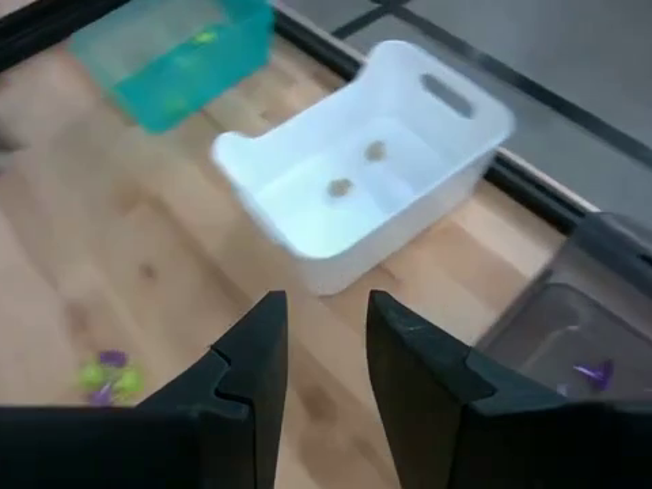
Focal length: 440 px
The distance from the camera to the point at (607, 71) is 168.5 centimeters.
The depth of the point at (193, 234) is 38.0 centimeters.
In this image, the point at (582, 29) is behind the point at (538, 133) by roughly 26.0 centimeters.
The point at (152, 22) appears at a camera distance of 47.9 centimeters.
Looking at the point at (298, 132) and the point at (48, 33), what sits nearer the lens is the point at (298, 132).
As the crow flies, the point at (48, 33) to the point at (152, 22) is 15.6 centimeters.
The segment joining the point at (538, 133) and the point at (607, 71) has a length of 43.1 centimeters.
